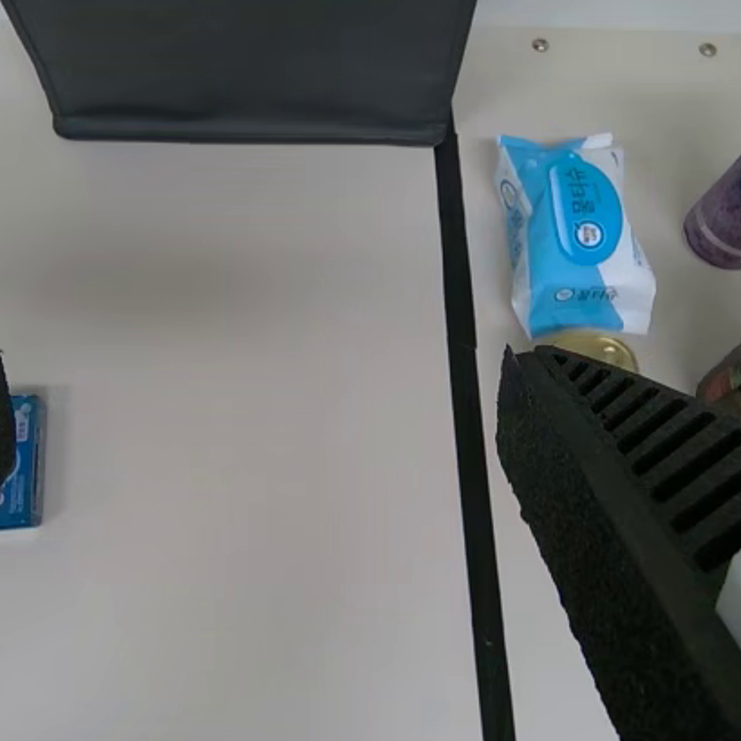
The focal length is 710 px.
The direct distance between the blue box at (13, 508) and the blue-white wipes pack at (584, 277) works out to 0.37 metres.
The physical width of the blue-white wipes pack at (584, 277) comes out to 0.08 metres.
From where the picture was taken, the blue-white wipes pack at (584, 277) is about 0.45 metres away.
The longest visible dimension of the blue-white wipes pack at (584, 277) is 0.13 metres.
